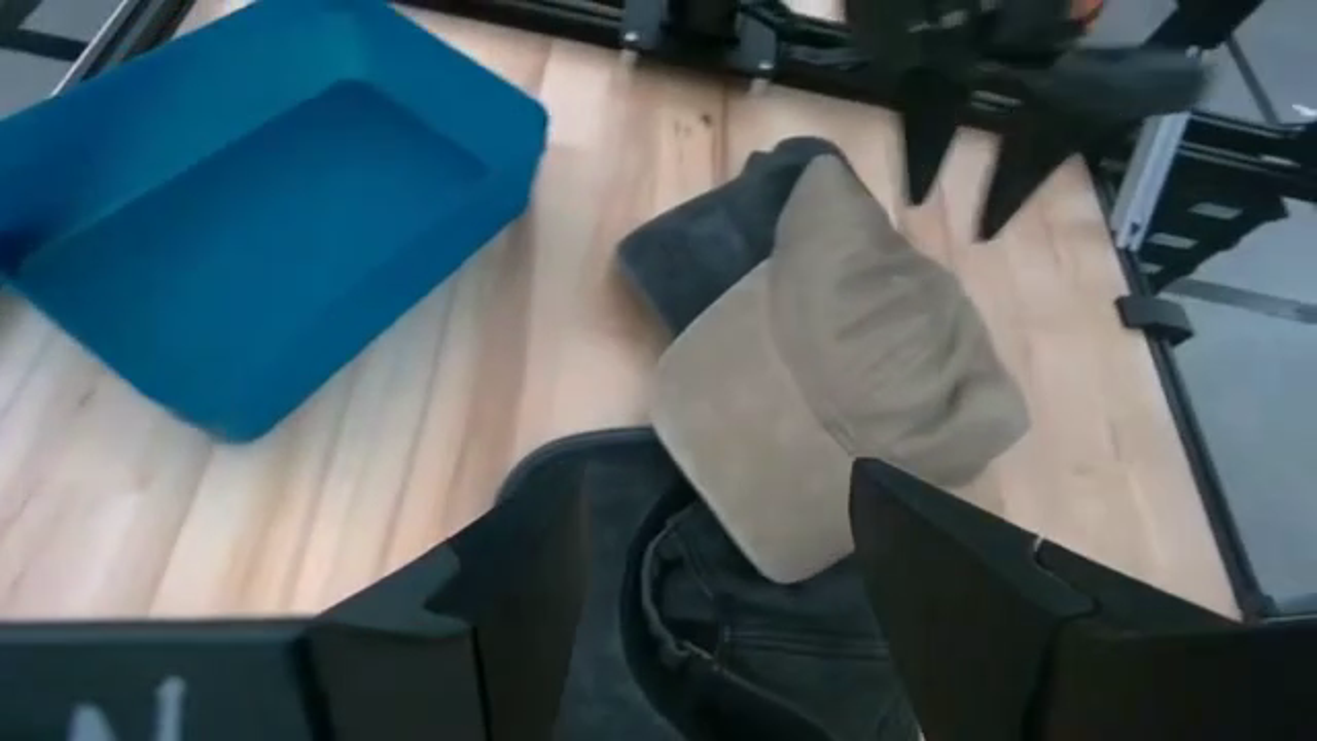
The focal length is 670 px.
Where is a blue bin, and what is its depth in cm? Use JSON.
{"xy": [258, 184], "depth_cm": 41.2}
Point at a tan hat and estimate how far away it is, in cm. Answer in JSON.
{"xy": [834, 367], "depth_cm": 33.6}
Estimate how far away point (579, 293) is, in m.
0.420
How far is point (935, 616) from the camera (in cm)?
7.9
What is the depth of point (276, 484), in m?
0.331
